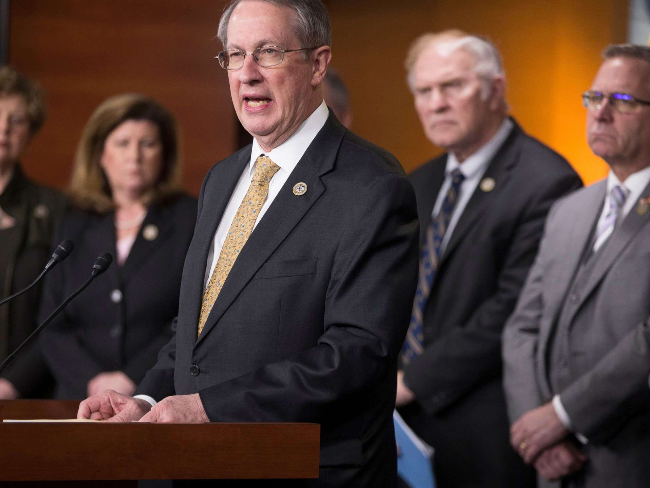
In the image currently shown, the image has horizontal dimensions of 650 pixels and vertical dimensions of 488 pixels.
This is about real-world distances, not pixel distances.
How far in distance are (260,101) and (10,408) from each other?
0.80 meters

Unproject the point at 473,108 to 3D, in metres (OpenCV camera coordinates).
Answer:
(0.54, -0.50, 7.33)

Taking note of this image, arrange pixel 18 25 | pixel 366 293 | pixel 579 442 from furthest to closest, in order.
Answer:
pixel 18 25, pixel 579 442, pixel 366 293

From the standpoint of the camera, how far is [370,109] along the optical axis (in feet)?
43.0

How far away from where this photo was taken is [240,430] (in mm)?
3222

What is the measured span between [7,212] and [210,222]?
3.81m

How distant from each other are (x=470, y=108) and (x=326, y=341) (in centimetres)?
370

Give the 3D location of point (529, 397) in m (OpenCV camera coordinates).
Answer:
(0.65, 0.49, 6.33)

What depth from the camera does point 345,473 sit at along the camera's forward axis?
390 centimetres

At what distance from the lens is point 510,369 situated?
6.51 metres

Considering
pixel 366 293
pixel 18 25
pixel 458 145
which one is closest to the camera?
pixel 366 293

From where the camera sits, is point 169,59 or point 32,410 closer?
point 32,410

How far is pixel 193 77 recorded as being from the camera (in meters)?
10.9

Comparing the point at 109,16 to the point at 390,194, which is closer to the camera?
the point at 390,194

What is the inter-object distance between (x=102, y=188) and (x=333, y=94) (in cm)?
154

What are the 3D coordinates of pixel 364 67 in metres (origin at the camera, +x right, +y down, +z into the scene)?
(0.26, -1.16, 13.15)

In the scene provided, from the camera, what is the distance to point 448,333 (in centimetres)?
684

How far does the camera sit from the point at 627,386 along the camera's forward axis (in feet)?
19.0

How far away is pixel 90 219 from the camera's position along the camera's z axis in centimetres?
751

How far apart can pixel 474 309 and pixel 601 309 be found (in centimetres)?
92

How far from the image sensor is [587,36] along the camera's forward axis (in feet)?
39.2

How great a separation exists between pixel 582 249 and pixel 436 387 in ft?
2.41
